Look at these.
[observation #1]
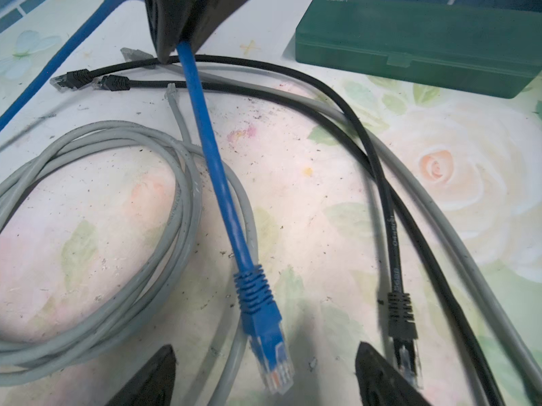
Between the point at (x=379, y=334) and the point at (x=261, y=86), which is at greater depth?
The point at (x=261, y=86)
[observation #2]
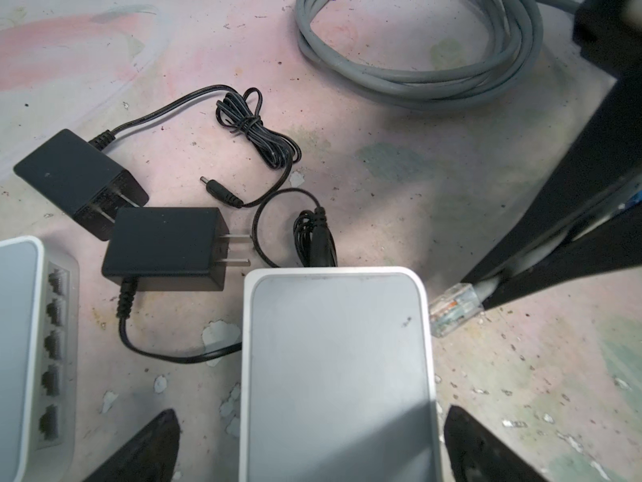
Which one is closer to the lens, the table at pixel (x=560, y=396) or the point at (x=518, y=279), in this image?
The point at (x=518, y=279)
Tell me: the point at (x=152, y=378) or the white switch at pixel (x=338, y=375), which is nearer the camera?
The white switch at pixel (x=338, y=375)
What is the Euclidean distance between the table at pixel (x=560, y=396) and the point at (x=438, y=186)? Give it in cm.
12.1 cm
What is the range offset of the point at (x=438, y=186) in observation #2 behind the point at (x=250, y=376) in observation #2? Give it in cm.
8.8 cm
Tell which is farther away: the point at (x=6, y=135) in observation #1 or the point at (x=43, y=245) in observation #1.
The point at (x=6, y=135) in observation #1
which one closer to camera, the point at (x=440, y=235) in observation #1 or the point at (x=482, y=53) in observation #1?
The point at (x=440, y=235) in observation #1
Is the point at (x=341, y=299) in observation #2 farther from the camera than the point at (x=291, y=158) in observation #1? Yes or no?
No
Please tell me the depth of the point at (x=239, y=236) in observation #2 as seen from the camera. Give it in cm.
15.3 cm
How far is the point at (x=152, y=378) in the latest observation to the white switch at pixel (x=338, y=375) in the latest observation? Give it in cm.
9.3 cm
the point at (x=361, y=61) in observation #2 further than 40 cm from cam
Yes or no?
No
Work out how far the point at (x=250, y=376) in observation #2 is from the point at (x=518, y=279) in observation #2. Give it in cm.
10.3 cm
